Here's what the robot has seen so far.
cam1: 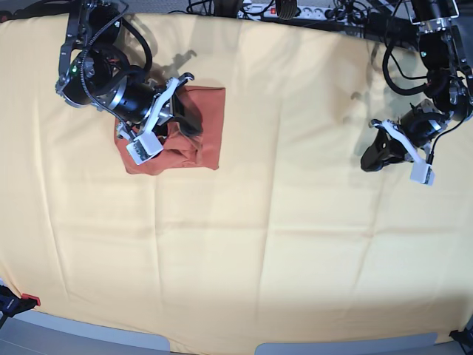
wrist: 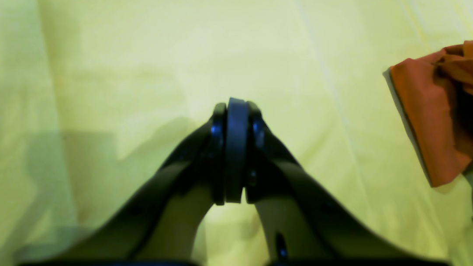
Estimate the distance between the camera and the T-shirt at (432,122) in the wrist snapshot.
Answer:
0.281 m.
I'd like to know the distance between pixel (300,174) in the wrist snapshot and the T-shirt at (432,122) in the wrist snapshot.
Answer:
0.294 m.
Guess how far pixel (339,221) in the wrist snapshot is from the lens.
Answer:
0.061 m.
